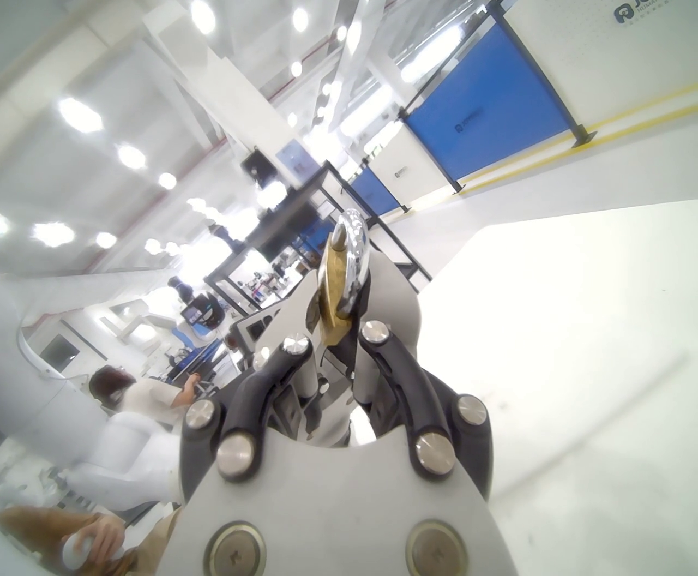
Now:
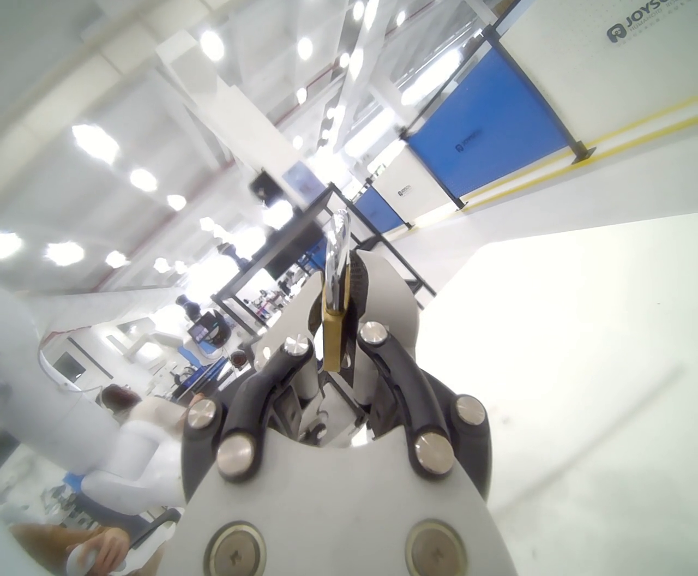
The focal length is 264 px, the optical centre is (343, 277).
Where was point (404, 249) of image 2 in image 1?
[400, 231]
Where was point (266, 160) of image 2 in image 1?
[259, 137]
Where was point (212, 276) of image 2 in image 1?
[205, 258]
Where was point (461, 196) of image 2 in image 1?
[459, 179]
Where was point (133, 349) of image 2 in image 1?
[126, 331]
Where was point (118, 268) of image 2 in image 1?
[108, 249]
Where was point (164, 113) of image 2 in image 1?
[152, 87]
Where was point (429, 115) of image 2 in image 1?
[428, 94]
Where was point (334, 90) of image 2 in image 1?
[330, 65]
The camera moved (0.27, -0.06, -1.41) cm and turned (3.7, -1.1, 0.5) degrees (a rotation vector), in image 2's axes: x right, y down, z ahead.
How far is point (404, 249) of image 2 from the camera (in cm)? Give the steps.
In image 1: (400, 231)
Lens distortion: small
Without the rotation = (400, 231) rotated by (-3.7, 1.1, -0.5) degrees = (404, 248)
Parallax in y = 248 − 249 = -1 px, too small to triangulate
Depth by eye ≈ 407.2 cm
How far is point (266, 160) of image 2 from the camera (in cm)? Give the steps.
In image 1: (259, 137)
Lens distortion: small
Without the rotation = (259, 137) rotated by (-3.7, 1.1, -0.5) degrees = (266, 160)
Parallax in x = 266 − 266 = 0 px, too small to triangulate
Depth by eye ≈ 280.3 cm
